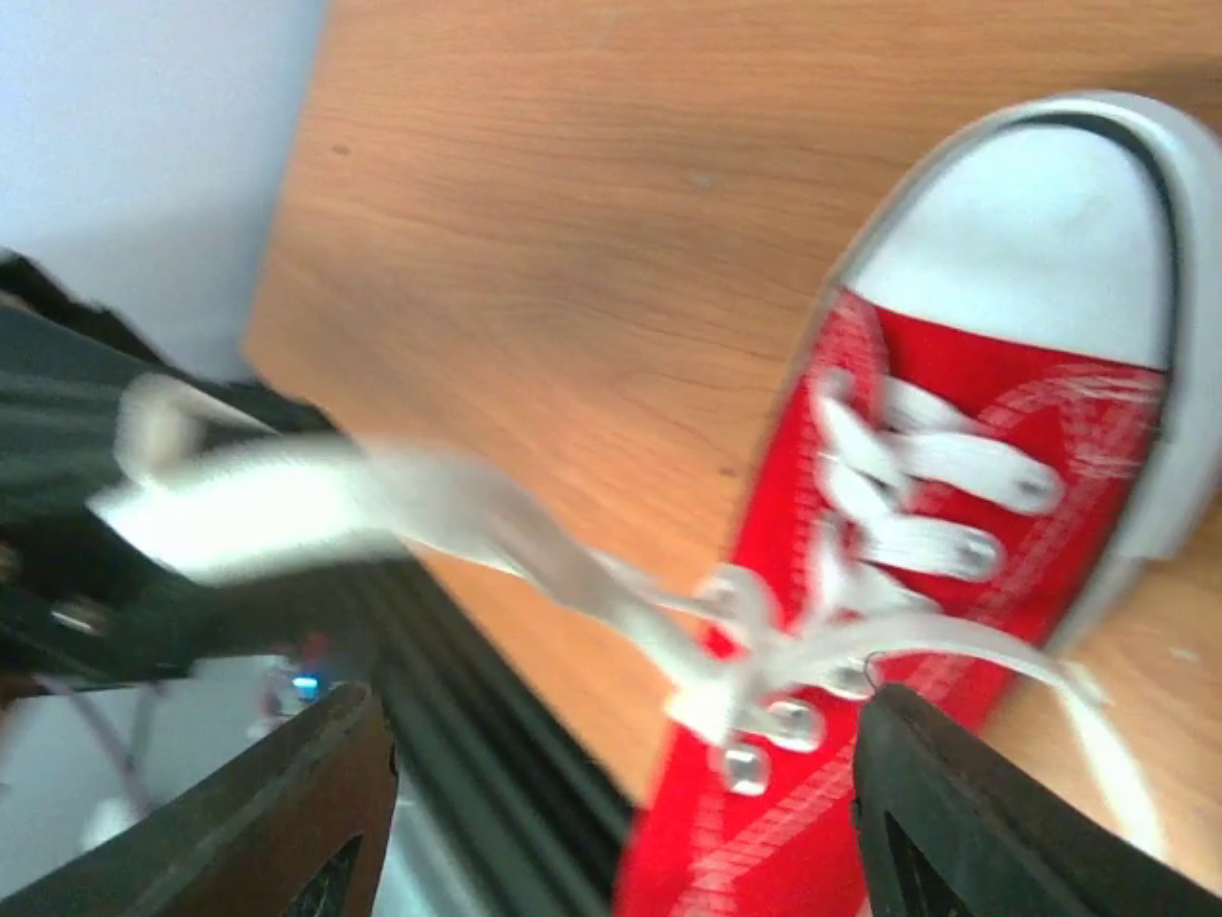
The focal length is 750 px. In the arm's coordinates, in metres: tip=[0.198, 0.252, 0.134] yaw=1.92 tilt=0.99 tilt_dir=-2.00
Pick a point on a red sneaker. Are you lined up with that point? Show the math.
Red sneaker: pixel (999, 430)
Going straight down, the gripper lands at: (1002, 666)
Gap right in the image ≈ 0.021 m
Gap up in the image ≈ 0.047 m
Image right, in the arm's axes = (cos(yaw), sin(yaw)) = (cos(1.92), sin(1.92)) = (-0.342, 0.940)
Image up, in the arm's axes = (-sin(yaw), cos(yaw)) = (-0.940, -0.342)
Move = gap right * image right + gap up * image up = 0.021 * (-0.342, 0.940) + 0.047 * (-0.940, -0.342) = (-0.051, 0.004) m
Goal = tip + move = (0.198, 0.252) + (-0.051, 0.004) = (0.147, 0.256) m
Distance to move = sqrt((-0.051)^2 + 0.004^2) = 0.051 m
Lined up (within 0.02 m)? 0.051 >= 0.02, so no
